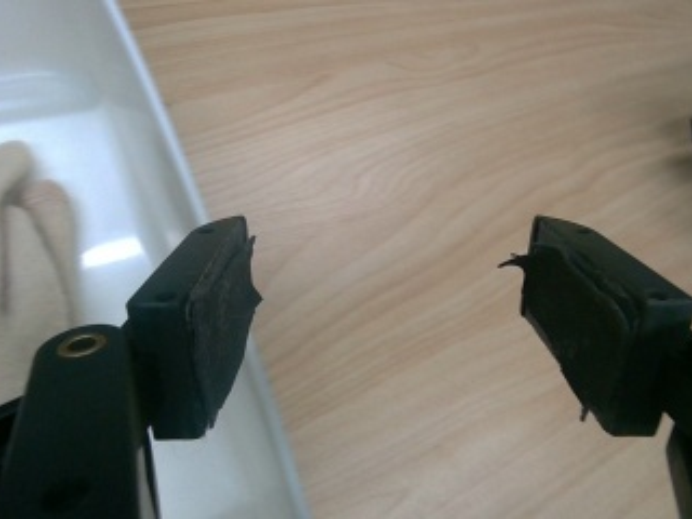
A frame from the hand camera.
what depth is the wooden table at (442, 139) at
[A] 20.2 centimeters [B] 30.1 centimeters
B

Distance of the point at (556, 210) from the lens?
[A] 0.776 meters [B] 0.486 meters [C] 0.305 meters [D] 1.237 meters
C

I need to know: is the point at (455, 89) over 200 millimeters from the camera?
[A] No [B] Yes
B

